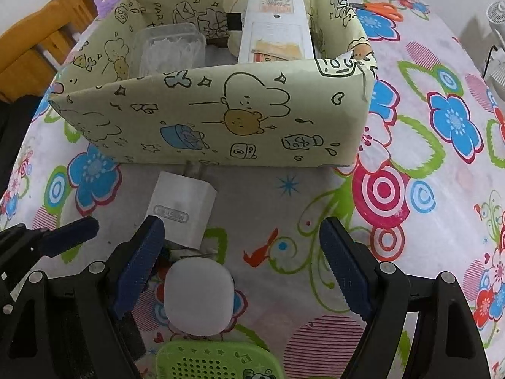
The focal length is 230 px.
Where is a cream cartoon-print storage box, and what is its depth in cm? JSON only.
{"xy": [228, 117], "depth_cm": 11.2}
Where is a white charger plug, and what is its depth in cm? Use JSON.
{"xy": [182, 204], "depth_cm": 14.8}
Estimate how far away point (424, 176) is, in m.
0.149
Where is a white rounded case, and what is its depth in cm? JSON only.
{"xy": [199, 296], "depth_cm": 12.7}
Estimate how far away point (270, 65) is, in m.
0.087
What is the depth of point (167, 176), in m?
0.159
